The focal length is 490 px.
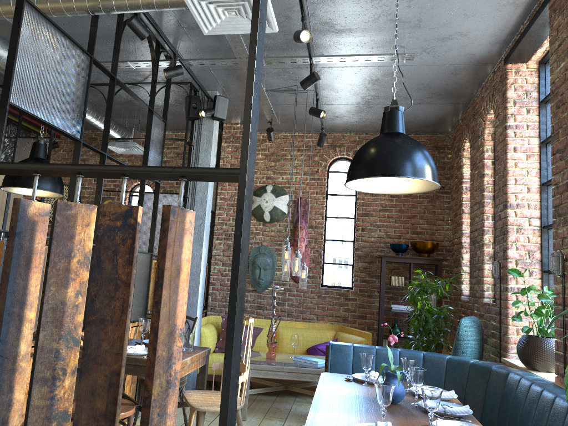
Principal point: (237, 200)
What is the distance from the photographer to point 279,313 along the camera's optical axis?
254 inches

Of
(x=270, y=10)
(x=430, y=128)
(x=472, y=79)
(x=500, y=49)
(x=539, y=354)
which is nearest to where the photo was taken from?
(x=270, y=10)

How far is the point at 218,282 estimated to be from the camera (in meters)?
6.34

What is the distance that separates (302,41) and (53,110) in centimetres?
172

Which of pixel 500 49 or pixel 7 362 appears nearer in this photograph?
pixel 7 362

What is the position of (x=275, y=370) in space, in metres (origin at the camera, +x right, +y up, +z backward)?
(0.35, -1.55, -4.45)

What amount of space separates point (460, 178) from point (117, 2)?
170 inches

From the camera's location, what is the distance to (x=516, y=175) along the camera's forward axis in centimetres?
392

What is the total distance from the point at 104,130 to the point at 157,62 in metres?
1.13

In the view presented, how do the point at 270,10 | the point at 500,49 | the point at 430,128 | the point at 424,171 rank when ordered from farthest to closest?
the point at 430,128 → the point at 500,49 → the point at 270,10 → the point at 424,171

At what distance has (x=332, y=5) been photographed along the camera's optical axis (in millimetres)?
3645

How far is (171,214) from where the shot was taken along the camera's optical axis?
654mm

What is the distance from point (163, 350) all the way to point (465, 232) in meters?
5.52

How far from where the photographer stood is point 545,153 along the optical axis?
3894 millimetres

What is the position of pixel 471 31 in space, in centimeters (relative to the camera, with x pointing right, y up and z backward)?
(184, 133, -385)

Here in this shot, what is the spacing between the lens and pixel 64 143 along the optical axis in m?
7.60

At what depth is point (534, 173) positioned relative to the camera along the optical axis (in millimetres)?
3897

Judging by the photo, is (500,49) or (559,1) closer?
(559,1)

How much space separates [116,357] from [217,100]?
4.83 meters

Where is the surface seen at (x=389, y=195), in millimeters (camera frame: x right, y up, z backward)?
(1980, 64, -6388)

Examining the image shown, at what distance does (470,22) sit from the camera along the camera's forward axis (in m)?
3.73

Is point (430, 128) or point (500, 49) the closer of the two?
point (500, 49)

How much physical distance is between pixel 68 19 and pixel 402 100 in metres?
3.51
